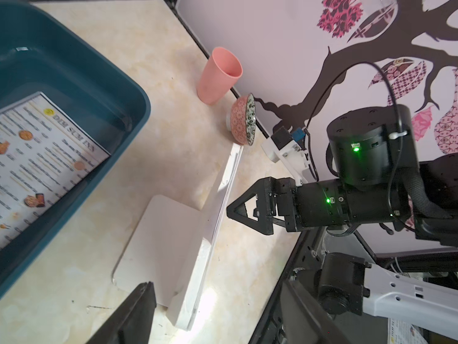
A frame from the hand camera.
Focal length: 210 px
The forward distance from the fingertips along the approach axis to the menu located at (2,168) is 19 centimeters.
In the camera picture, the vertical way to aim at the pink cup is up.
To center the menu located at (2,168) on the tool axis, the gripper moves 29 centimeters left and 3 centimeters down.
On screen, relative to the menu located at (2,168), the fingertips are lower.
